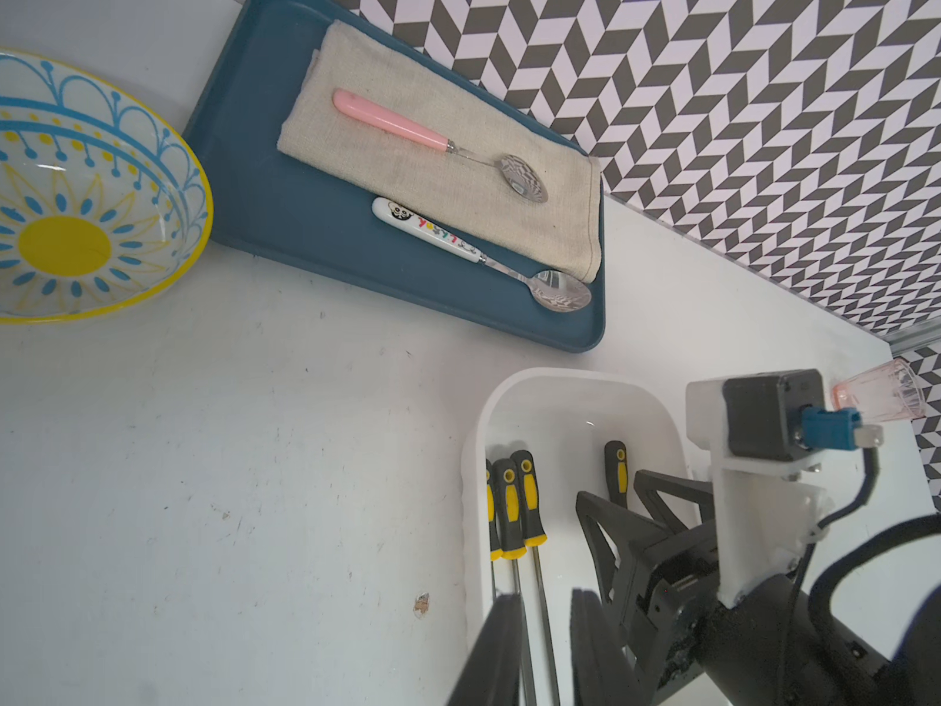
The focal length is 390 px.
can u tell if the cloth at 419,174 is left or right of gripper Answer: I'd say left.
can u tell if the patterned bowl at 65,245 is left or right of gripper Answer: I'd say left.
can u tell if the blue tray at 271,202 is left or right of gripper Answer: I'd say left.
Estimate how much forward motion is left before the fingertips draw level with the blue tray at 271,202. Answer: Looks like 23.7 cm.
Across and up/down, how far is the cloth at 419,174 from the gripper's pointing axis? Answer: Go 8.2 cm left and 7.7 cm up.
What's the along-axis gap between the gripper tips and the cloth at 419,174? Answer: The cloth at 419,174 is 30.3 cm ahead.
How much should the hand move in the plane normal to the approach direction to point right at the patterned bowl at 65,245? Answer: Move 24.9 cm left and 4.9 cm up.
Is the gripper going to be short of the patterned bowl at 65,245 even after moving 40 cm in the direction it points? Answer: no
